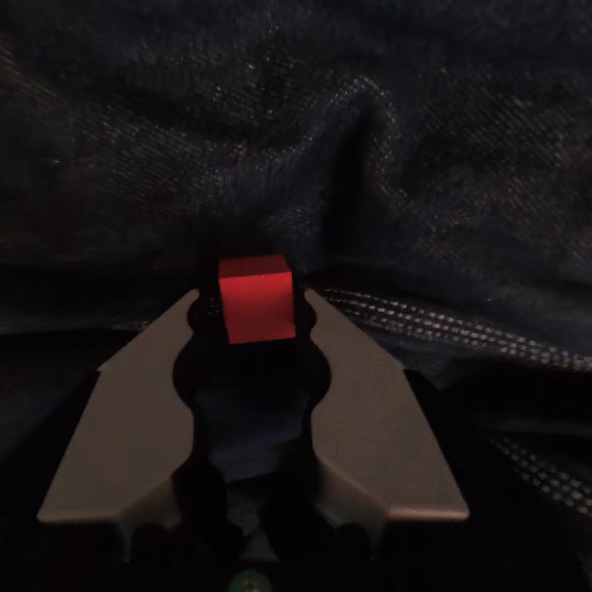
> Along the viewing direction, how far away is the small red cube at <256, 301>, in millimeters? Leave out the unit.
129
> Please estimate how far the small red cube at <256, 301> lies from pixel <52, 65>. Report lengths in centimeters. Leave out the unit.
8.5
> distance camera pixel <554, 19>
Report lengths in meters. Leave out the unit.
0.099
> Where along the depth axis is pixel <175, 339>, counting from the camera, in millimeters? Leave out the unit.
101
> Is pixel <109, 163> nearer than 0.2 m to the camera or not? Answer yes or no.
Yes
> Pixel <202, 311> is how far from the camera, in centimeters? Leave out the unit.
12.4
